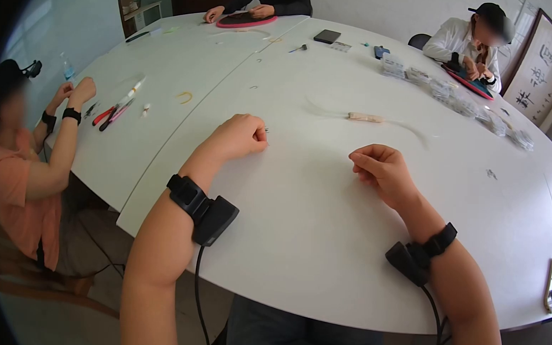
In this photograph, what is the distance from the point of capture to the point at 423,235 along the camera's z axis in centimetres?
23.8

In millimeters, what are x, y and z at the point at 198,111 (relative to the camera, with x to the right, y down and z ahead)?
(-175, -135, 453)

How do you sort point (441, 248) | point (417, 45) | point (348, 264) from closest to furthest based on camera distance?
point (441, 248) → point (348, 264) → point (417, 45)

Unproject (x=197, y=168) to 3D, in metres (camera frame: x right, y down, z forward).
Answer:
(-0.105, -0.006, 0.277)

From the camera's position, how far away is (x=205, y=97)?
484 millimetres

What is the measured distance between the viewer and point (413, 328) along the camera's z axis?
217 millimetres

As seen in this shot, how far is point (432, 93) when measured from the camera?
54.1 cm

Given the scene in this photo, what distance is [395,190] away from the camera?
26.8 cm

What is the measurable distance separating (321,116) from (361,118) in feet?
0.28

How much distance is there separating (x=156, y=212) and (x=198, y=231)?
6.1 cm

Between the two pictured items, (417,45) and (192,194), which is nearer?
(192,194)

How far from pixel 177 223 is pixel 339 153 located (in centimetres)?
28.5

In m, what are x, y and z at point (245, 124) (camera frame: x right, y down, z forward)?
(-0.046, -0.072, 0.319)

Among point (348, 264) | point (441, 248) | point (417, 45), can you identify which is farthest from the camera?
point (417, 45)

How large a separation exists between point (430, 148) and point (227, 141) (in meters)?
0.41

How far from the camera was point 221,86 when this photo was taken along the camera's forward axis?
0.51 meters

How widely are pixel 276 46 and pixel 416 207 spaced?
26.72 inches

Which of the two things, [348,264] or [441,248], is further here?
[348,264]

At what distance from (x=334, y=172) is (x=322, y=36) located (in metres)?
0.68

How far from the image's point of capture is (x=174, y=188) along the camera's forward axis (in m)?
0.26

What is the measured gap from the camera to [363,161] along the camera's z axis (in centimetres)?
30.4

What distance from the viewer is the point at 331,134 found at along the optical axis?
15.80 inches
